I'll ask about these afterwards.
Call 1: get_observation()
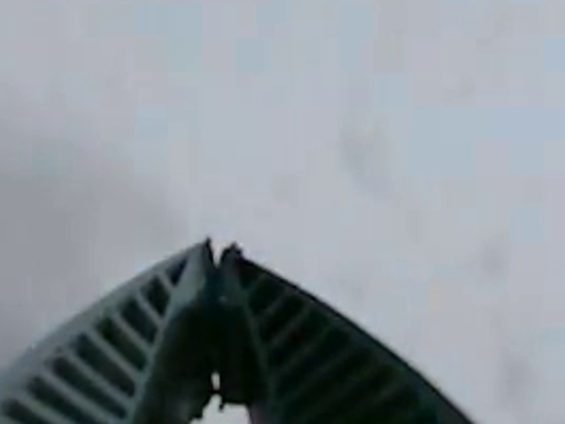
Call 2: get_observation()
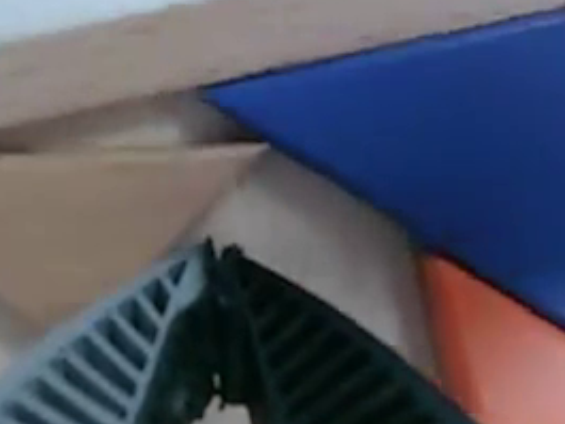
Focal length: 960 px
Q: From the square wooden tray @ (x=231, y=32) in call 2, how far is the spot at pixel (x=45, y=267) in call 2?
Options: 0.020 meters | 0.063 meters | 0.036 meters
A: 0.036 meters
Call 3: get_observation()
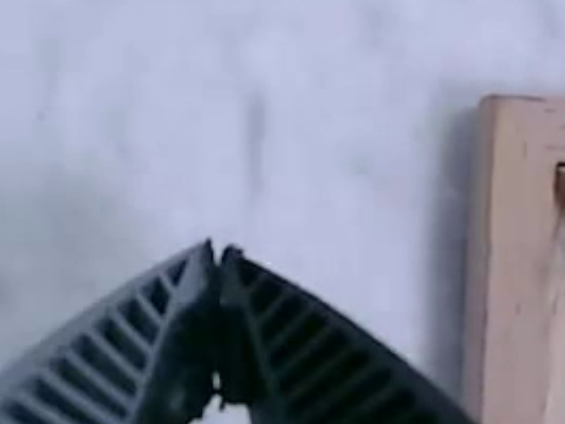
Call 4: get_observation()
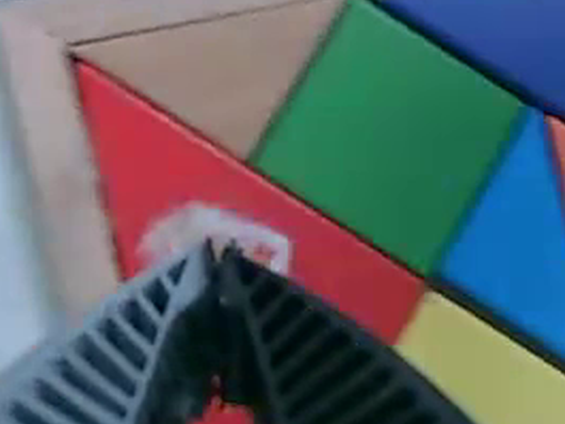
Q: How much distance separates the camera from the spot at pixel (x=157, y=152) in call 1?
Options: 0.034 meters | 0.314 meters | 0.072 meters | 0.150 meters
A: 0.150 meters
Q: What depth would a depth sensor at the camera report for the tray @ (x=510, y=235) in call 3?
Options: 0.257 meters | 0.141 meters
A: 0.141 meters
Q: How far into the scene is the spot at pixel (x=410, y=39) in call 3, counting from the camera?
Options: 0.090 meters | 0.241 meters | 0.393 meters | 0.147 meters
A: 0.147 meters
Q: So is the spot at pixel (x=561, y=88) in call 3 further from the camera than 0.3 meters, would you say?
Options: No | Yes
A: No
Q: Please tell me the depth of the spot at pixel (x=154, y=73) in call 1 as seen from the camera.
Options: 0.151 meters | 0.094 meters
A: 0.151 meters
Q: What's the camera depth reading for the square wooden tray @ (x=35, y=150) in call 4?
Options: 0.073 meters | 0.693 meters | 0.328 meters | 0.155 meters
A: 0.155 meters
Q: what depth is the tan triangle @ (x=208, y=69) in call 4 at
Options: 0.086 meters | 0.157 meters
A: 0.157 meters
